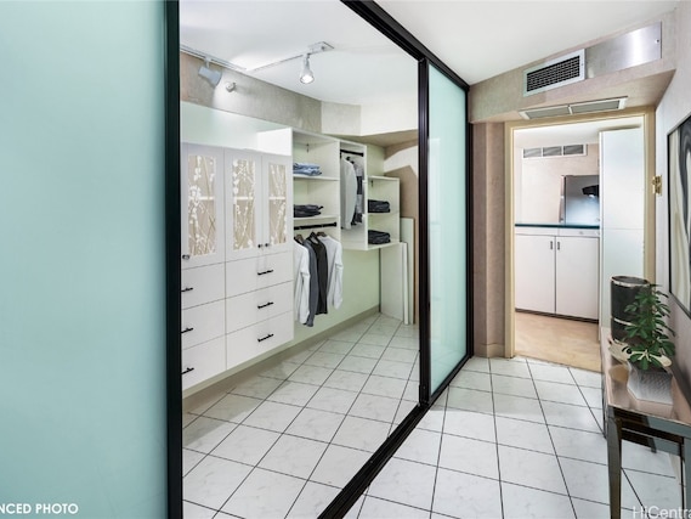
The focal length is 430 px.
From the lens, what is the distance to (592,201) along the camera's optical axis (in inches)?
204

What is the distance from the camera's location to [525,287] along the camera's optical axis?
5111 millimetres

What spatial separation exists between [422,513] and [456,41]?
2511mm

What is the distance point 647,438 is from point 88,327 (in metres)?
1.90

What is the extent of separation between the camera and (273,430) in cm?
254

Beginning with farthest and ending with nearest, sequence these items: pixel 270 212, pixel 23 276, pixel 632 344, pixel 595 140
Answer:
pixel 595 140, pixel 270 212, pixel 632 344, pixel 23 276

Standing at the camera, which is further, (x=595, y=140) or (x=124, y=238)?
(x=595, y=140)

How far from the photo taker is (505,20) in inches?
90.8

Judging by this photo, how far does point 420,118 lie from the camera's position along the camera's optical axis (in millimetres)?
2725

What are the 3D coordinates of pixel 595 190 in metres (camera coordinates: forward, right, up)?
(5.13, 2.97, 0.82)

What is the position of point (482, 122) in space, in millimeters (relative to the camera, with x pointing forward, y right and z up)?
(3488, 1107, 1108)

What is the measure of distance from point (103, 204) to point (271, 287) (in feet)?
7.48

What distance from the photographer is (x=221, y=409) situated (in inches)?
112

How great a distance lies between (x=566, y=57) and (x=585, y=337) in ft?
8.90

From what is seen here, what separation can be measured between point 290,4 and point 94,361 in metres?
2.04

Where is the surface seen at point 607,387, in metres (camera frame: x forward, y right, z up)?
(1.82, 1.10, -0.54)

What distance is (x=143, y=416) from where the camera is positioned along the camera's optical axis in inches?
44.5

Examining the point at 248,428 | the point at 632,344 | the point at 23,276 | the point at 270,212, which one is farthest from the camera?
the point at 270,212

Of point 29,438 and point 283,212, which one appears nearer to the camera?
point 29,438

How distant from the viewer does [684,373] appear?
1963mm

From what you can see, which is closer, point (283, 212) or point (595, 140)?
point (283, 212)

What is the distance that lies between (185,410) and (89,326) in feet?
6.73

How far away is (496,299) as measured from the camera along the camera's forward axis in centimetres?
373
